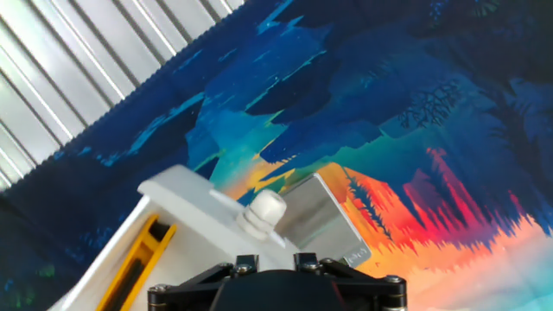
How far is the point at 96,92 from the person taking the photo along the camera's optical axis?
42.5 centimetres

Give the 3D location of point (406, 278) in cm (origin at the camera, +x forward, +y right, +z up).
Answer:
(45.2, 14.6, -13.5)

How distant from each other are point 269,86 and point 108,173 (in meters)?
0.204

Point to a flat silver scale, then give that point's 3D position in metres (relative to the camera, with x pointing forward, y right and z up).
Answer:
[315,223], at (0.432, 0.040, -0.069)

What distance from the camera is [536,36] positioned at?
40.6 cm

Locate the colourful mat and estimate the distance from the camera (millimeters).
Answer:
(415,104), 420 millimeters

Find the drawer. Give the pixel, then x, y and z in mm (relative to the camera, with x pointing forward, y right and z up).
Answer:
[203, 212], at (266, -52, -35)

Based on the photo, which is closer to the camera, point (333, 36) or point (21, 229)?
point (333, 36)

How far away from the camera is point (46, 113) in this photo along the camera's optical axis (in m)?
0.429

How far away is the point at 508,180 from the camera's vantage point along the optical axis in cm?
43.1

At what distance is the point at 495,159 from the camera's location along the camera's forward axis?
42.8cm

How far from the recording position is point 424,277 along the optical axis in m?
0.452

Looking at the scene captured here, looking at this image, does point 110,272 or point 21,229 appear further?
point 21,229

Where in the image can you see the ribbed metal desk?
(78, 78)

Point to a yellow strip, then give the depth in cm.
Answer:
[138, 263], 33.1 cm

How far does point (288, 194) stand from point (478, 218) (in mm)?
215

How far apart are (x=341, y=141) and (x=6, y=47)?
376 millimetres

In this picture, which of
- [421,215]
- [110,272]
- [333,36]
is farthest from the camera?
[421,215]

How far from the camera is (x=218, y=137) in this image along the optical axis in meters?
0.431

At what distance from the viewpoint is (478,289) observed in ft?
1.486

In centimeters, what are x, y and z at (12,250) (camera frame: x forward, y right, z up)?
(45.4, -31.1, -10.3)

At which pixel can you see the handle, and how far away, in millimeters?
(264, 210), 282 millimeters

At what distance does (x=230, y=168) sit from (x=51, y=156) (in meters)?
0.199
